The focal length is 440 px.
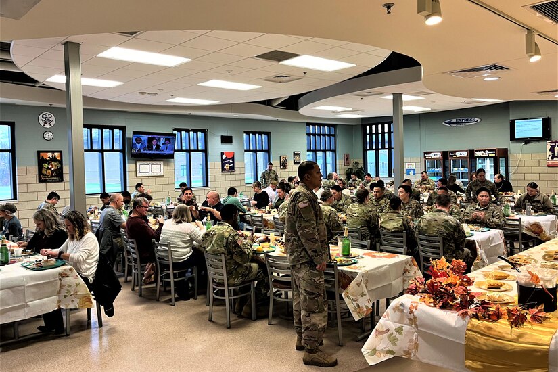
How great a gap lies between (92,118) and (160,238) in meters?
7.45

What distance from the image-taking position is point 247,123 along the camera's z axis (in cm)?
1526

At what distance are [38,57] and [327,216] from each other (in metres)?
4.79

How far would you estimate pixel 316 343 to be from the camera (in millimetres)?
3688

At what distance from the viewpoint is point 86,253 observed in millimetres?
4539

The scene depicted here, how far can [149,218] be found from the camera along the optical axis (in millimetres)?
8172

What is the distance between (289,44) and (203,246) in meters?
2.86

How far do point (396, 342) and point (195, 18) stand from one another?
3.17 m

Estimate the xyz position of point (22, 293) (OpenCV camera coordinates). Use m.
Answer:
(-2.38, 1.00, 4.09)

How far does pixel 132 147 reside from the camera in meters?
12.3

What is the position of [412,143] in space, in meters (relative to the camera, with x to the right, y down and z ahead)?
(5.06, -1.60, 16.64)

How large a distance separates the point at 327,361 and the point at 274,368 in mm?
441

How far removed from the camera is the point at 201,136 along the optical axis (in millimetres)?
14359

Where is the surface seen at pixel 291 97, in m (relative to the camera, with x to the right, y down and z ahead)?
(0.47, -3.26, 16.16)

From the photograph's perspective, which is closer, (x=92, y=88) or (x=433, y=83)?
(x=433, y=83)

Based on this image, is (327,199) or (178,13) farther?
(327,199)

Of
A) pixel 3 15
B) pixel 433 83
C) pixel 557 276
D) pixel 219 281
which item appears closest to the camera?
pixel 557 276

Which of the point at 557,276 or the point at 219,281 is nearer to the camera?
the point at 557,276

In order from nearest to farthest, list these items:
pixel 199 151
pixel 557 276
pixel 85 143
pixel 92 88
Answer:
pixel 557 276 < pixel 92 88 < pixel 85 143 < pixel 199 151

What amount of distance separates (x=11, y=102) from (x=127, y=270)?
6.03 meters

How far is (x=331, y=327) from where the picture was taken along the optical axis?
177 inches

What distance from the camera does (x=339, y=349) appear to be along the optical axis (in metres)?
3.98

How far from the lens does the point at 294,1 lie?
3.53m
